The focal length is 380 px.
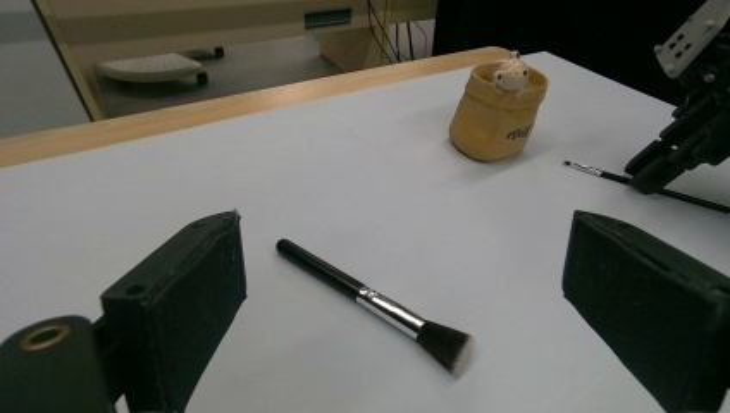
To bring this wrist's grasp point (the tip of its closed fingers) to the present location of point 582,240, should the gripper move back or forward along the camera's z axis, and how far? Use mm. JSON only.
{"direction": "back", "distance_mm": 27}

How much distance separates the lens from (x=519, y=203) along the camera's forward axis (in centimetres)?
33.7

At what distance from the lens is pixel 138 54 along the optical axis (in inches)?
48.94

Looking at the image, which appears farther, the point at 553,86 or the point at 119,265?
the point at 553,86

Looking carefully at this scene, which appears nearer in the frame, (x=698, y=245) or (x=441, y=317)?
(x=441, y=317)

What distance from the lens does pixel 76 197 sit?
30.6cm

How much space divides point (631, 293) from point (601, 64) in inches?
48.42

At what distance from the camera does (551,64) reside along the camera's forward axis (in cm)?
61.1

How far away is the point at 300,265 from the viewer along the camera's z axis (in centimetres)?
26.4

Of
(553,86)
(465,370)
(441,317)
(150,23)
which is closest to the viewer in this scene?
(465,370)

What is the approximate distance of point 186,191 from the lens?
0.320 m

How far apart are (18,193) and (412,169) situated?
1.107 feet

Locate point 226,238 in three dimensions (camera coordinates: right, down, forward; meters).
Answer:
(-0.031, 0.007, 0.083)

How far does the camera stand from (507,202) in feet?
1.108

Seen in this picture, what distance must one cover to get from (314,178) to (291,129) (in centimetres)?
8.9

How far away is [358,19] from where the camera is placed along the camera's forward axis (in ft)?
5.230

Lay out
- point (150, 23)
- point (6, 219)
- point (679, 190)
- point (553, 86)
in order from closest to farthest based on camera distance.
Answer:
point (6, 219)
point (679, 190)
point (553, 86)
point (150, 23)

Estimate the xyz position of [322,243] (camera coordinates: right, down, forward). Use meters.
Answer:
(-0.033, 0.028, 0.286)

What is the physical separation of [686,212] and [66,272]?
0.509 meters

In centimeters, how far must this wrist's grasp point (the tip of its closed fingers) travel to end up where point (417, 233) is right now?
19.1

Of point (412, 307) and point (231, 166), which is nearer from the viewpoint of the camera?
point (412, 307)

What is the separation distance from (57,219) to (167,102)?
1.601m

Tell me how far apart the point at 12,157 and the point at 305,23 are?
4.327ft

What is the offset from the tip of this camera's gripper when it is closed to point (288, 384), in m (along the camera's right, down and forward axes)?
(-0.052, 0.091, 0.093)

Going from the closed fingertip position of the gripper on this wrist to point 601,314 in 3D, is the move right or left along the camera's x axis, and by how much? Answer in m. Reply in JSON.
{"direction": "right", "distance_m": 0.043}

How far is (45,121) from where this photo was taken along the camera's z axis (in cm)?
116.5

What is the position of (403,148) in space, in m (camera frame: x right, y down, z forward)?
(0.040, -0.061, 0.393)
